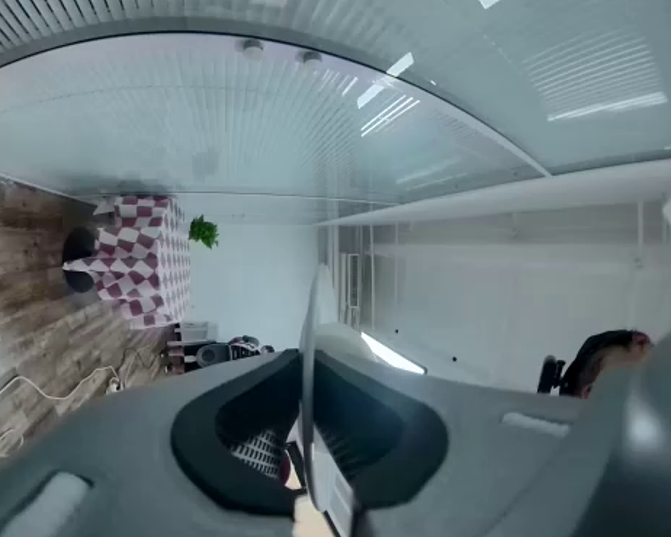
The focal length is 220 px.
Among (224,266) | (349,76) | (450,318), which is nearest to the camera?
(349,76)

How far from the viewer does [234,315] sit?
3.503 meters

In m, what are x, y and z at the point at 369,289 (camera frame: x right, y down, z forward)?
(0.611, 0.380, 3.918)

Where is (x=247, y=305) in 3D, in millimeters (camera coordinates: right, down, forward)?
(-1513, 667, 3591)

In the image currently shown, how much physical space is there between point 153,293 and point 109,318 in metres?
0.993

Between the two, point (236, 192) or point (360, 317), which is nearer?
point (236, 192)

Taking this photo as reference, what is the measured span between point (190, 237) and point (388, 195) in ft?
4.450

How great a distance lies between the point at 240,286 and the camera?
11.436ft

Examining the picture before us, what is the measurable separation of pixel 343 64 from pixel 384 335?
3.770m

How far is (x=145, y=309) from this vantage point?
864 mm

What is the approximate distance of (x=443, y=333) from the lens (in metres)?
2.677

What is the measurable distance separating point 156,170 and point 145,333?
2.160m

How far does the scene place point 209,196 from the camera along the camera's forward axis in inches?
48.75

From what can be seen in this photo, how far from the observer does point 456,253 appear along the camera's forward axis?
2.467 metres

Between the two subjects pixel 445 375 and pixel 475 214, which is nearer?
pixel 475 214

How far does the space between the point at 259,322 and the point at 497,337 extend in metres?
3.504

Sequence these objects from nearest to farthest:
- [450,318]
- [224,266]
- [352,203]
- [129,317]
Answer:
[129,317]
[352,203]
[450,318]
[224,266]

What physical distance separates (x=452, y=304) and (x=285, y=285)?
2680mm

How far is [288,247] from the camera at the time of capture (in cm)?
379.6

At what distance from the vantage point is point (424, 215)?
2.341 metres

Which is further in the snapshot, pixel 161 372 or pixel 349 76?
pixel 161 372

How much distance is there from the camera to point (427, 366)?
9.328ft

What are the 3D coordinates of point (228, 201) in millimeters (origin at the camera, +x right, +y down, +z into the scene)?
(-784, -495, 1438)
